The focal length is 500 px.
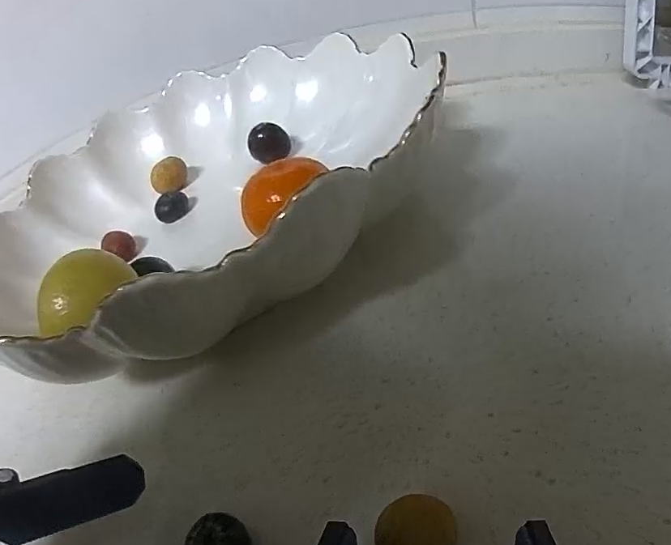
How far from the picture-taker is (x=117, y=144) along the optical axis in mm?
343

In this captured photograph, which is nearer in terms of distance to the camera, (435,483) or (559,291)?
(435,483)

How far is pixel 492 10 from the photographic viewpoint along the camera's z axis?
0.361 m

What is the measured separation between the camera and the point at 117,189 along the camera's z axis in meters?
0.339

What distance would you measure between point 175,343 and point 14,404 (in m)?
0.149

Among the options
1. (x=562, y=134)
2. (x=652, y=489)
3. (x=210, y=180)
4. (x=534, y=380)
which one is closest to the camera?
(x=652, y=489)

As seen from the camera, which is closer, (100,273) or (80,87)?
(100,273)

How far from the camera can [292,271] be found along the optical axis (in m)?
0.169

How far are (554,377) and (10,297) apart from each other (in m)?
0.277

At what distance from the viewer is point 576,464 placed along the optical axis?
5.02 inches

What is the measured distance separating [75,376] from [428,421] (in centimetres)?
13.3

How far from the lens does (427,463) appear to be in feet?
0.467

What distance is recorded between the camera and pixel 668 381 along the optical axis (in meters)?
0.139

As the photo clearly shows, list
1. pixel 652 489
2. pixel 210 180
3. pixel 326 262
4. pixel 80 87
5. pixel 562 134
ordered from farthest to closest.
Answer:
pixel 80 87
pixel 210 180
pixel 562 134
pixel 326 262
pixel 652 489

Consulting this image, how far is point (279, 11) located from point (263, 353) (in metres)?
0.291

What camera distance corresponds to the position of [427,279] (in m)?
0.207

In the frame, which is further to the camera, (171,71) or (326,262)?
(171,71)

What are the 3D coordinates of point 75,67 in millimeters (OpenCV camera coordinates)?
(-226, -187, 364)

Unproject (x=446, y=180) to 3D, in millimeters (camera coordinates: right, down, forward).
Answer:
(58, -52, 267)

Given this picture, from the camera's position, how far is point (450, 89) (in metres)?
0.382

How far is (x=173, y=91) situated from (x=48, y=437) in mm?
258

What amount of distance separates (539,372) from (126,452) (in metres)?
0.162

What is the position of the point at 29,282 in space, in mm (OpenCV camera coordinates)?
(-188, -7, 267)
